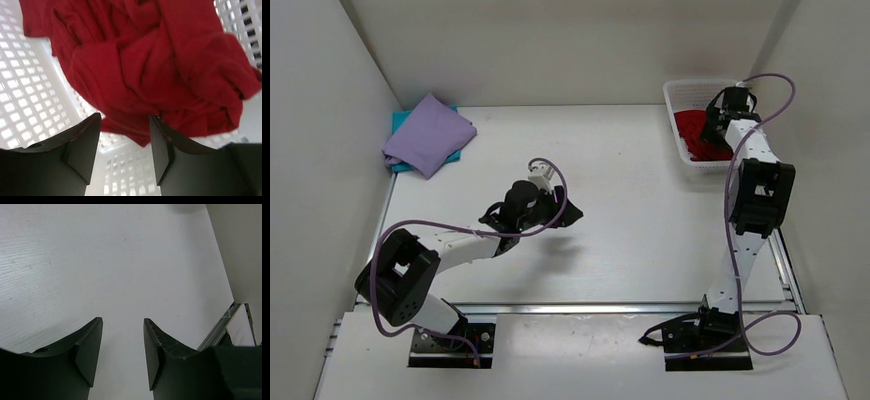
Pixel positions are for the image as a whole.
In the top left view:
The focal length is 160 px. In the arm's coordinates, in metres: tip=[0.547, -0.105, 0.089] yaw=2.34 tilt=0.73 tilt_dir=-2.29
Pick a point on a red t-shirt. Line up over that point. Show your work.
Red t-shirt: at (143, 61)
Spot straight below the gripper: (126, 114)
Gap right in the image ≈ 0.017 m
Gap up in the image ≈ 0.052 m
Image right, in the arm's axes = (cos(yaw), sin(yaw)) = (cos(2.34), sin(2.34)) = (-0.696, 0.718)
Image up, in the arm's axes = (-sin(yaw), cos(yaw)) = (-0.718, -0.696)
Move = gap right · image right + gap up · image up = 0.017 · (-0.696, 0.718) + 0.052 · (-0.718, -0.696) = (-0.049, -0.024) m
Target = tip + move = (0.547, -0.105) + (-0.049, -0.024) = (0.498, -0.129) m
Distance to move = √((-0.049)² + (-0.024)²) = 0.055 m
Lined up to begin with (within 0.02 m)? 0.055 ≥ 0.02, so no
